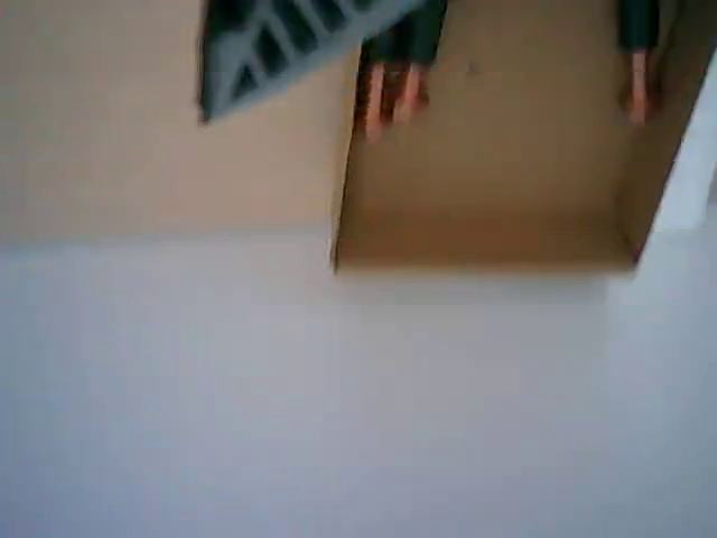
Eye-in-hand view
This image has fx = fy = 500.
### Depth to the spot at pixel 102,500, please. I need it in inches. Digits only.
16.2

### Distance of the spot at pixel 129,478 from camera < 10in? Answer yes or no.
No

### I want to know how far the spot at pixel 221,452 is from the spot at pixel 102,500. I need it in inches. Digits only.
3.9

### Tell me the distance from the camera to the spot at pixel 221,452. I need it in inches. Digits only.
17.1

